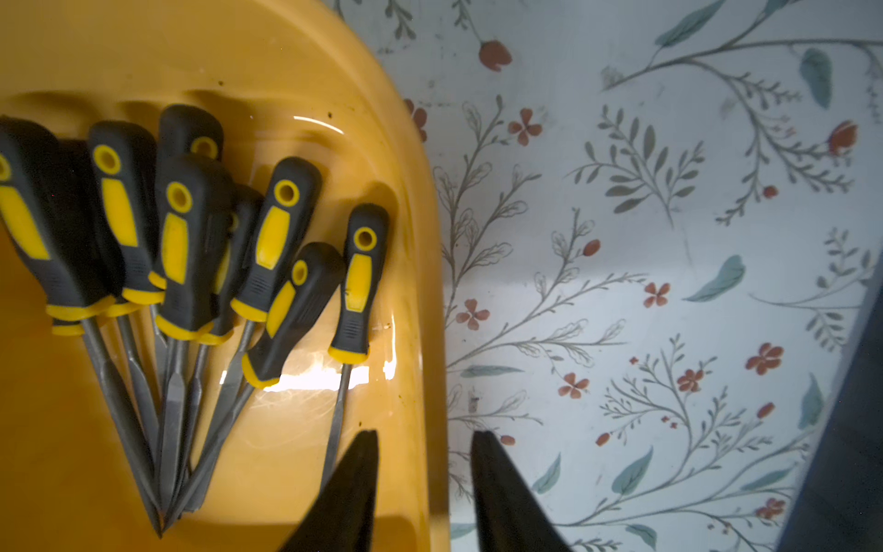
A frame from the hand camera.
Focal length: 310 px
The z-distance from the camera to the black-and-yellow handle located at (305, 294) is 11 cm.
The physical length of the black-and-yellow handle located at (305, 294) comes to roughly 6 cm.
